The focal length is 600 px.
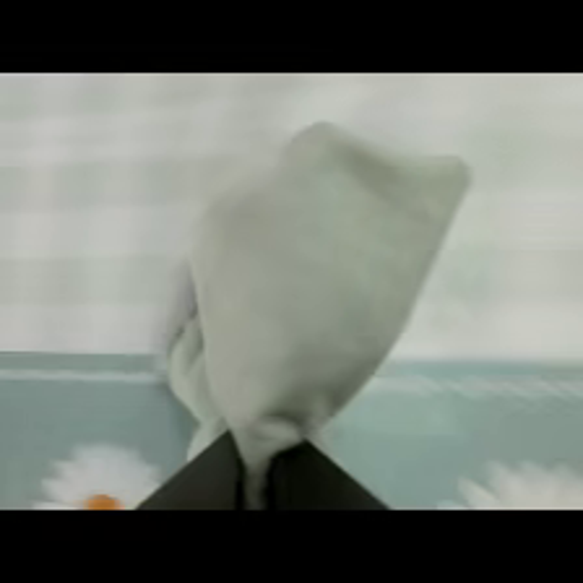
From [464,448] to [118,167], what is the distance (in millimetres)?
327

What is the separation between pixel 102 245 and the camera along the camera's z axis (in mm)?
470

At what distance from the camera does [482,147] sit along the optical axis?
1.245ft

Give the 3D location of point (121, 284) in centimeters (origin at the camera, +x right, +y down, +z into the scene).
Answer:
(-10.3, -3.0, 46.6)

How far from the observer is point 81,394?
0.476 meters

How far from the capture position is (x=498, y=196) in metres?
0.378

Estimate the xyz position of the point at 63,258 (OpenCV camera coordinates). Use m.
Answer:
(-0.152, -0.052, 0.480)

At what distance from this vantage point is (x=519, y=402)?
1.259ft

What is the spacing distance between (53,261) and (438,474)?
33.4cm

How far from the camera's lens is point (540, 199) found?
0.371 metres

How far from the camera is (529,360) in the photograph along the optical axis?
0.380 metres

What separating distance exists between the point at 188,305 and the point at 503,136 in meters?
0.243

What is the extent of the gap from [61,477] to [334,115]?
347 mm

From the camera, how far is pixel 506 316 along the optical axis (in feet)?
1.255

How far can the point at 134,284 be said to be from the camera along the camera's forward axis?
462 millimetres

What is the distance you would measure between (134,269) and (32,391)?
13.4 cm

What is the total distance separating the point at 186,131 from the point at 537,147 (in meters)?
0.242

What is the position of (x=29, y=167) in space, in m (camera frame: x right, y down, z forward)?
(-0.183, -0.128, 0.491)
